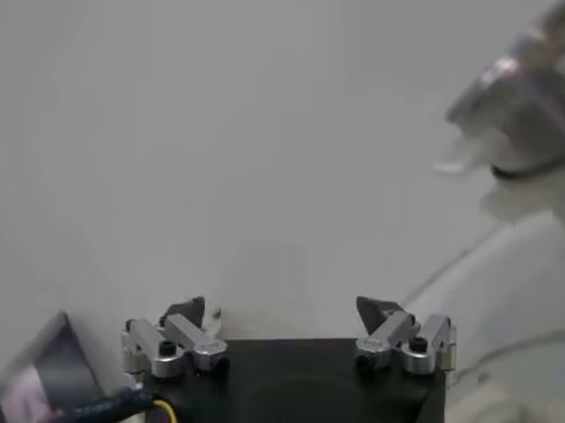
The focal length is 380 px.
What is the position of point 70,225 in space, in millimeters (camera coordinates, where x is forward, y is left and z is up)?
(786, 457, -31)

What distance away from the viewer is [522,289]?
463 mm

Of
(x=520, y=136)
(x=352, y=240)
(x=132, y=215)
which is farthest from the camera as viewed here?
(x=132, y=215)

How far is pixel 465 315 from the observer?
1.669ft

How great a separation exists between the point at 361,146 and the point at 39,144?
2.168 feet

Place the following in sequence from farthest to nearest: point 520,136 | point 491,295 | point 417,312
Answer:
point 417,312
point 491,295
point 520,136

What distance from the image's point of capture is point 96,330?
80.5 centimetres

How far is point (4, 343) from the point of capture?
2.815ft

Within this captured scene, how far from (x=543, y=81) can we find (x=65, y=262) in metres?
0.870

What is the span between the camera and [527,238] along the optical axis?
1.801 feet

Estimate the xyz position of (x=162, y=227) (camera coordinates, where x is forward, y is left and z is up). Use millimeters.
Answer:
(750, 242, -31)

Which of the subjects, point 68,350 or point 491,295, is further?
point 68,350

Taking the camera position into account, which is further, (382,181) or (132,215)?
(132,215)

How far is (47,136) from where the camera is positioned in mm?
763

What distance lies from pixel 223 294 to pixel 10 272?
0.516 metres

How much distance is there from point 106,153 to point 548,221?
0.769 meters

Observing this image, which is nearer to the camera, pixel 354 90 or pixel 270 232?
pixel 354 90

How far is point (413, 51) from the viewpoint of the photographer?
24.94 inches

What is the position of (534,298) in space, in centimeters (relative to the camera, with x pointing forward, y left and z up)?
(43.4, -28.1, -9.7)

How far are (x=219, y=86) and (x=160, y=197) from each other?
0.243 m

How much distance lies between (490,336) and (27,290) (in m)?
0.910

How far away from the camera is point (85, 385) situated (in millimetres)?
787

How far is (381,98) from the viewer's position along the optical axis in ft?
2.140
